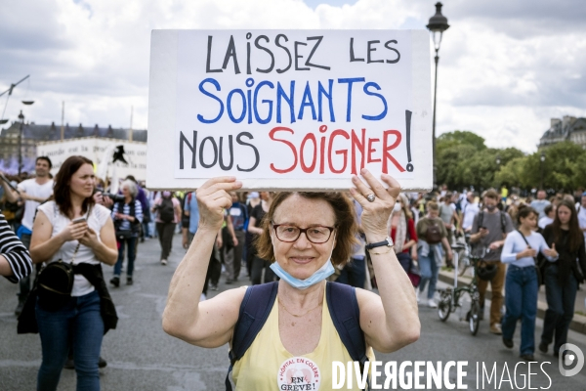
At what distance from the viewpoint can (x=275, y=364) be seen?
8.03 feet

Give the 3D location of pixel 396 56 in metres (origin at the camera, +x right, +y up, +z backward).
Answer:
(0.39, 0.53, -2.63)

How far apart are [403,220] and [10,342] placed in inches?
211

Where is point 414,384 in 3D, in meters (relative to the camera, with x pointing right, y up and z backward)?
(1.14, -1.78, -6.46)

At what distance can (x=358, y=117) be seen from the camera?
261 cm

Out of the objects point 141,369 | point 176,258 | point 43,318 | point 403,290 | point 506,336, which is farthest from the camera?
point 176,258

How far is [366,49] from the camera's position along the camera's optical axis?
2.65 metres

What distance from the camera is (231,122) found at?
259cm

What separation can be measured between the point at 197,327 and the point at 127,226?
9.92 m

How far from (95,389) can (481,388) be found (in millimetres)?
3780

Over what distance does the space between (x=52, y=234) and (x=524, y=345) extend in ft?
17.6

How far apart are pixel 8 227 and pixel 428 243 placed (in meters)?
8.41

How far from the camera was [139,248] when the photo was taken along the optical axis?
1920 centimetres

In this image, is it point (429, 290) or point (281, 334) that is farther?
point (429, 290)

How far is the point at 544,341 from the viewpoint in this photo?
26.2ft

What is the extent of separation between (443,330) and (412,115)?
6876 millimetres

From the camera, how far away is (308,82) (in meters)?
2.62

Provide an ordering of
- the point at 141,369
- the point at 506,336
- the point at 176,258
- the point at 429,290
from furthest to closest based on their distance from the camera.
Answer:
the point at 176,258
the point at 429,290
the point at 506,336
the point at 141,369

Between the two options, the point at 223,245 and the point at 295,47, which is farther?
the point at 223,245

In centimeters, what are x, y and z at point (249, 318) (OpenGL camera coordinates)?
(-16, -46, -256)

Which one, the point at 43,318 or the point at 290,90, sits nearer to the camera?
the point at 290,90

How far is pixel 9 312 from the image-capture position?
29.1 feet

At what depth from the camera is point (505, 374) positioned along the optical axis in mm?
6871
